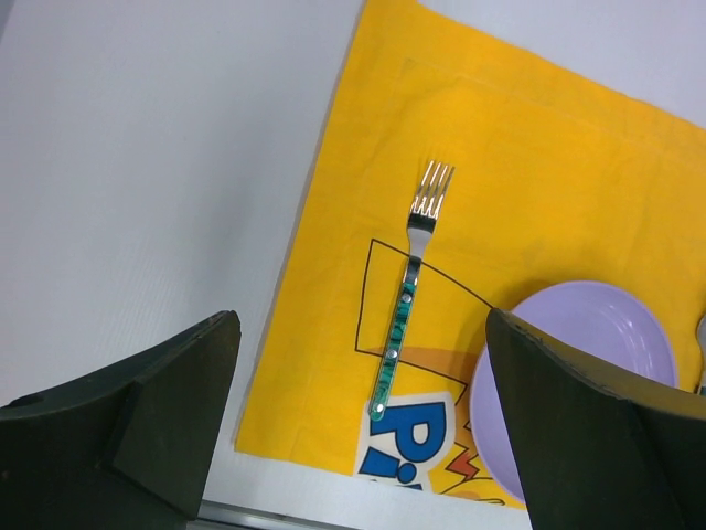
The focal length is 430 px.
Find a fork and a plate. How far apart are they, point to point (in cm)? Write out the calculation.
Fork: pixel (427, 201), depth ≈ 35.9 cm
Plate: pixel (599, 319), depth ≈ 37.9 cm
Gap in the image plane ≈ 18.6 cm
Depth gap = 37.9 − 35.9 = 2.0 cm
Distance = √(gap in the image plane² + depth gap²) = √(18.6² + 2.0²) = 18.7 cm
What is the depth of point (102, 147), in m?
0.315
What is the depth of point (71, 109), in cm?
31.1
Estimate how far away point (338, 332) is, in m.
0.348
